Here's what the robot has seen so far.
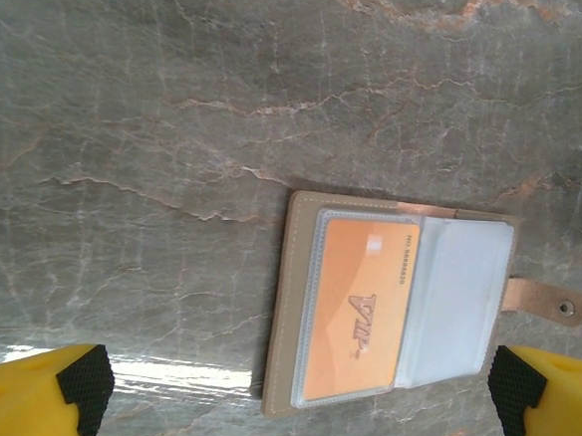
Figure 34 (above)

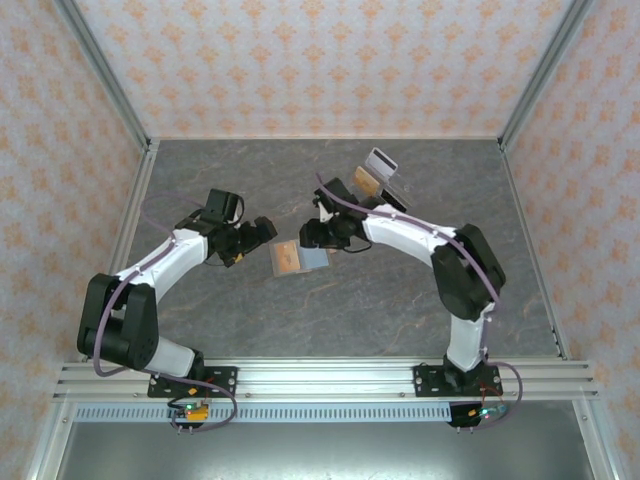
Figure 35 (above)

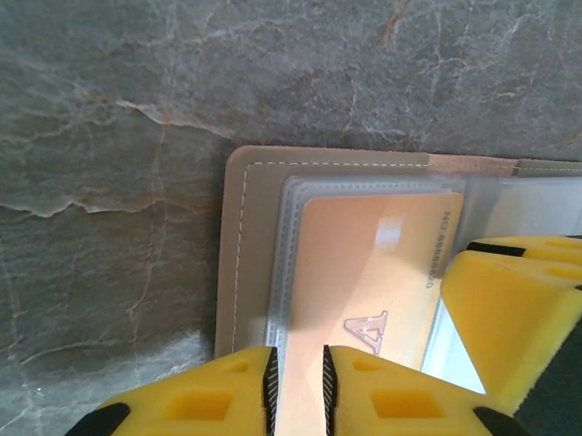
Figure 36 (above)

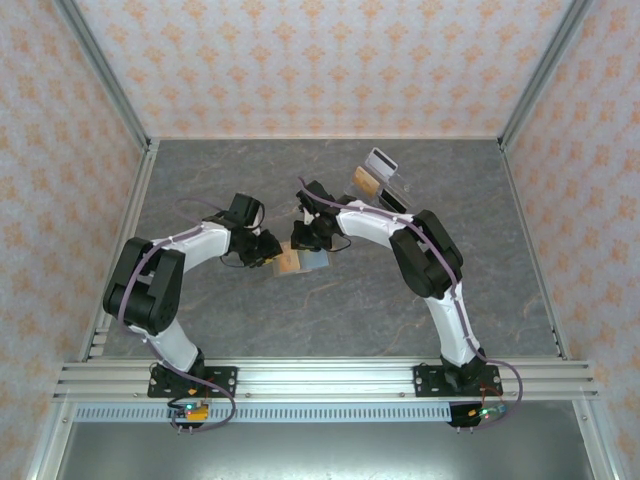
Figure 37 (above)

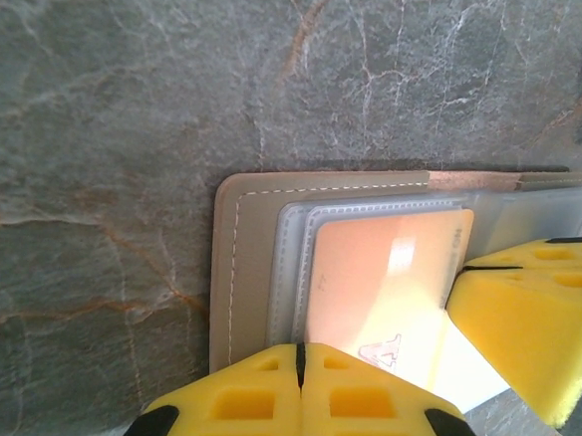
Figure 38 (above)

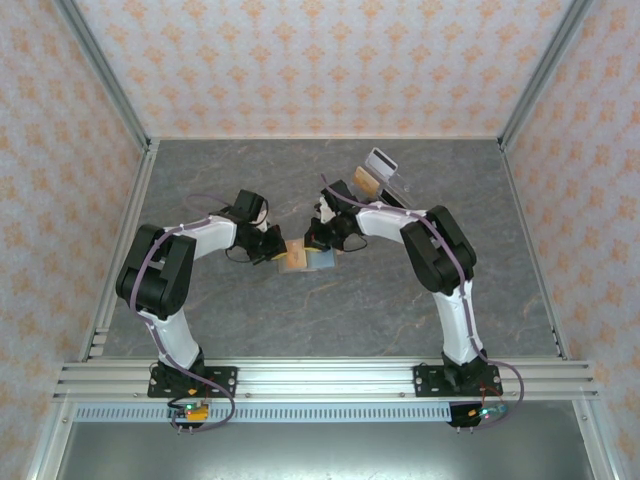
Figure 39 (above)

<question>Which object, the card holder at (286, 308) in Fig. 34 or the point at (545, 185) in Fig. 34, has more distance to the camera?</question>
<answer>Comparing the point at (545, 185) in Fig. 34 and the card holder at (286, 308) in Fig. 34, the more distant object is the point at (545, 185) in Fig. 34.</answer>
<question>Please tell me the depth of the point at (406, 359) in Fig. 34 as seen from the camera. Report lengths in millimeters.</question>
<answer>The scene depth at the point at (406, 359) in Fig. 34 is 207 millimetres.</answer>
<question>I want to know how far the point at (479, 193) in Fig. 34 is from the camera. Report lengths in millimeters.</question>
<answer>The photo places the point at (479, 193) in Fig. 34 at a depth of 224 millimetres.</answer>
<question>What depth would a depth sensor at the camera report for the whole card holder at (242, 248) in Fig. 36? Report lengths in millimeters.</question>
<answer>From where the picture was taken, the whole card holder at (242, 248) in Fig. 36 is about 90 millimetres away.</answer>
